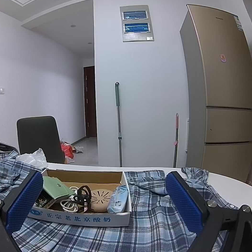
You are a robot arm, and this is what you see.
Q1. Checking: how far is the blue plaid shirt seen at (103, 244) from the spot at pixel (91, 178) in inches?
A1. 9.1

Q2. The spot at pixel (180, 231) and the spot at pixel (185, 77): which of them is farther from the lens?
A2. spot at pixel (185, 77)

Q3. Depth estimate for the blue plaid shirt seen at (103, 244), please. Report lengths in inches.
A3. 7.5

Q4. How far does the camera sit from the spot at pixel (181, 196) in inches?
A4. 3.3

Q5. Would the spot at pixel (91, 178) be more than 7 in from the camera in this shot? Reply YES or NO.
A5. YES

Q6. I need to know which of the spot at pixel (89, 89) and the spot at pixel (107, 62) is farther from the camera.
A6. spot at pixel (89, 89)

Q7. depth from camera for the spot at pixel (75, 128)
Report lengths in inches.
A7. 143.7

